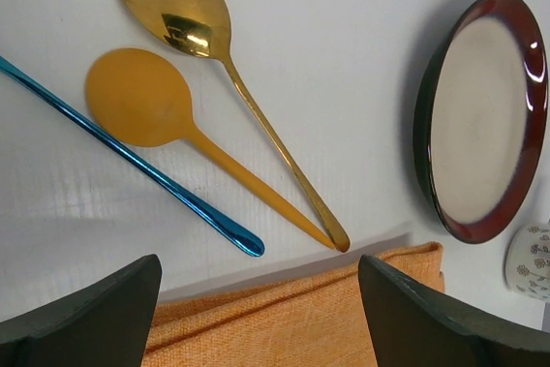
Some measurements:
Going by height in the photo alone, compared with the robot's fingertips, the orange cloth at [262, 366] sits lower.
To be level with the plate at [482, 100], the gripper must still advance 0.206 m.
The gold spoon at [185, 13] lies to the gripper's left.
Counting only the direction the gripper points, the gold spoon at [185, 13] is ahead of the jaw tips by 0.099 m.
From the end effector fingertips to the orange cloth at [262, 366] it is 0.107 m.
